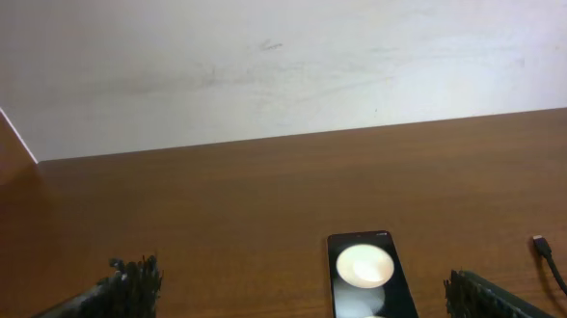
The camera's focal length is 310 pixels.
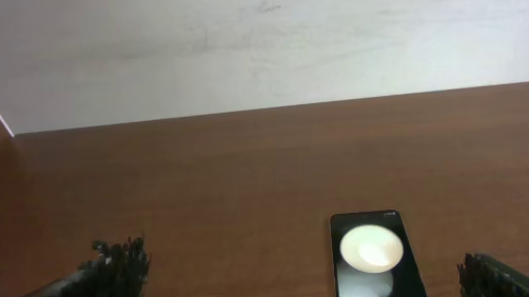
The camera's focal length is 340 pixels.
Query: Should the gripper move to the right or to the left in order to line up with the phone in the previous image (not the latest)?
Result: right
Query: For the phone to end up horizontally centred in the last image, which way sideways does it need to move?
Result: left
